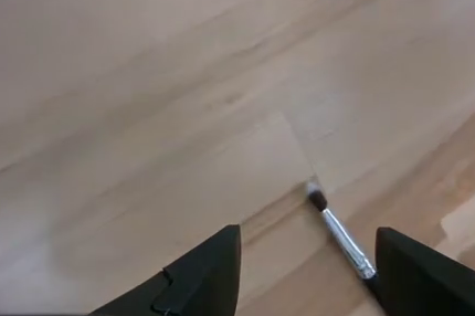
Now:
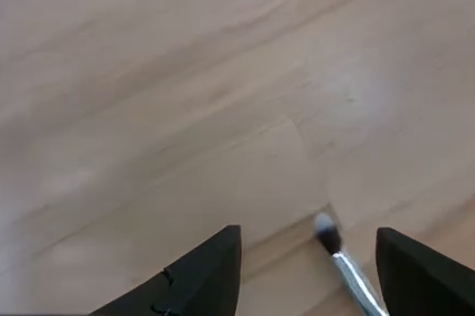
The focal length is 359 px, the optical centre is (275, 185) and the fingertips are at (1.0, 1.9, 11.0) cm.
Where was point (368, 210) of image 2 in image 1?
[345, 177]
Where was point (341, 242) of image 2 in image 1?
[327, 203]
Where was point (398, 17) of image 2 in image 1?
[354, 38]
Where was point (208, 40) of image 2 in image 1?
[221, 62]
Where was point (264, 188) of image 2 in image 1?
[268, 165]
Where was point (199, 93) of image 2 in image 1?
[214, 100]
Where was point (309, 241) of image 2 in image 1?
[303, 203]
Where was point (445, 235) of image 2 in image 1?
[402, 195]
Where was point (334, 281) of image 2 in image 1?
[324, 233]
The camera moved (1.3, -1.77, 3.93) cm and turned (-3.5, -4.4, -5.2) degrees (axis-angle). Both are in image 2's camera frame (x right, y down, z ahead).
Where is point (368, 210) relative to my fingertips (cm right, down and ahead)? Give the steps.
Match in image 1: (345, 177)
Lens distortion: small
Without the rotation = (345, 177) rotated by (3.5, 4.4, 5.2) degrees = (376, 162)
Parallax in y = 162 - 210 = -48 px
Pixels from centre = 162 - 185 = -23 px
Depth = (focal length * move down - pixels from centre * move ahead) / parallax = (359 * (-1.77) - (-23) * 3.93) / (-48) = (-635.43 - (-90.39)) / (-48) = -545.04 / (-48) = 11.4 cm
Right of the camera = (x - centre x) * depth / focal length = (368 - 275) * 11.4 / 359 = 3.0 cm
Down from the camera = (y - centre y) * depth / focal length = (210 - 185) * 11.4 / 359 = 0.8 cm
From the fingertips = (right, down, depth) - fingertips = (3.0, 0.8, 11.4) - (1.0, 1.9, 11.0) = (2.0, -1.1, 0.4) cm
Between the fingers? maybe
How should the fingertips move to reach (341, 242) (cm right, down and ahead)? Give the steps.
Match in image 1: (327, 203)
Lens distortion: small
Without the rotation = (327, 203) rotated by (3.5, 4.4, 5.2) degrees = (355, 187)
Parallax in y = 187 - 242 = -55 px
Pixels from centre = 187 - 185 = 2 px
Depth = (focal length * move down - pixels from centre * move ahead) / parallax = (359 * (-1.77) - 2 * 3.93) / (-55) = (-635.43 - 7.86) / (-55) = -643.29 / (-55) = 11.7 cm
Right of the camera = (x - centre x) * depth / focal length = (341 - 275) * 11.7 / 359 = 2.2 cm
Down from the camera = (y - centre y) * depth / focal length = (242 - 185) * 11.7 / 359 = 1.9 cm
From the fingertips = (right, down, depth) - fingertips = (2.2, 1.9, 11.7) - (1.0, 1.9, 11.0) = (1.2, 0.0, 0.7) cm
Between the fingers? maybe
